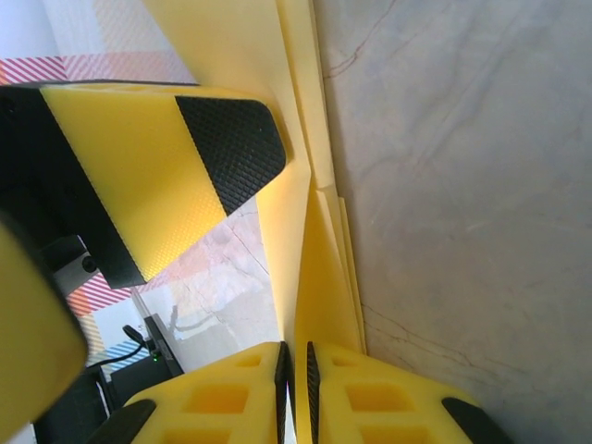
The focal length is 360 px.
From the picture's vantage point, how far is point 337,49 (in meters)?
0.065

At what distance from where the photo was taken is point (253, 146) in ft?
0.257

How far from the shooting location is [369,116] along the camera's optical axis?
0.208 ft

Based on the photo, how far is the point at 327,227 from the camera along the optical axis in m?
0.078

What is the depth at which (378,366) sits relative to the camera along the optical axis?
0.242 feet

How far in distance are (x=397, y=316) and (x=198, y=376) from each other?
0.041 meters

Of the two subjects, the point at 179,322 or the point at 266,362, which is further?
the point at 179,322

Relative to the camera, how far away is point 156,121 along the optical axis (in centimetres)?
7.7

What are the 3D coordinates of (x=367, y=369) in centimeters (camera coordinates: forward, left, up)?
(7.3, -1.5, -2.9)

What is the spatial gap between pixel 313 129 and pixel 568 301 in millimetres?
50

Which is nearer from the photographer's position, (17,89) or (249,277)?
(17,89)

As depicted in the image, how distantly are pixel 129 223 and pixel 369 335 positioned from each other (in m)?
0.063

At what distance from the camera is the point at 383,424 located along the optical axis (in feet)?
0.185

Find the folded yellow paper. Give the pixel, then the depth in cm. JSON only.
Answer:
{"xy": [319, 268], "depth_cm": 8.3}

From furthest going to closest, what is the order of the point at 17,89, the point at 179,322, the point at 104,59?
the point at 179,322
the point at 104,59
the point at 17,89

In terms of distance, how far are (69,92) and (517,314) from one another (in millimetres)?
90

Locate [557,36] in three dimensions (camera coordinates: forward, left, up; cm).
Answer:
(3.8, -2.8, 2.0)

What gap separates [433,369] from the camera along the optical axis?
6.9cm

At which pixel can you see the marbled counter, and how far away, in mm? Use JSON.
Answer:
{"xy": [462, 185], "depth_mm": 52}
